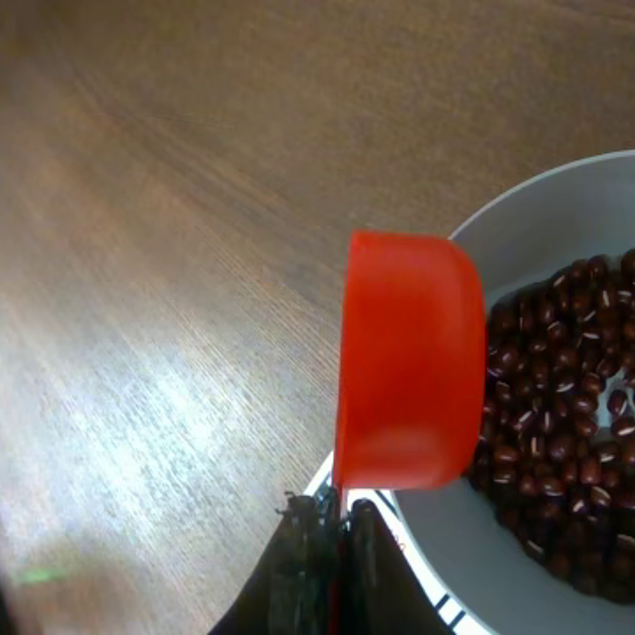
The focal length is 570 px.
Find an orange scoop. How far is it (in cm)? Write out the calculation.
Pixel: (411, 346)
Edge pixels: (405, 487), (419, 237)
Span in the image = √((419 - 405)² + (487 - 237)²) = 250 px
Actual span ≈ 5.0 cm
Distance = focal length · actual span / span in the image = 570 · 5.0 / 250 = 11.4 cm
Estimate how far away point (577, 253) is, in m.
0.173
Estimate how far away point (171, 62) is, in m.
0.423
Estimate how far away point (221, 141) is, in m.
0.369
